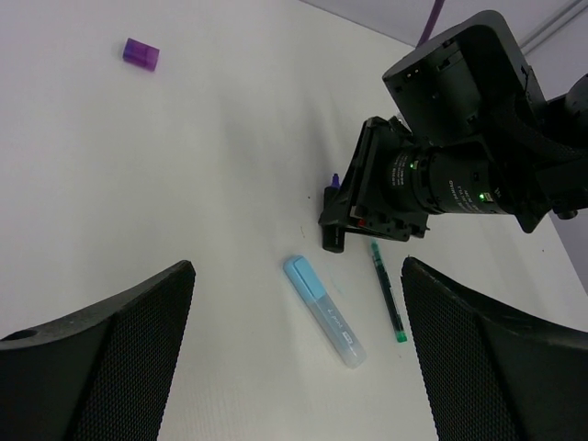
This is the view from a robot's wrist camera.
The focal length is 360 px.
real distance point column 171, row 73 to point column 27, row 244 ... 8.8 inches
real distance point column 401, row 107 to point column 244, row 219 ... 7.4 inches
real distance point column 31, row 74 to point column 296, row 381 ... 13.7 inches
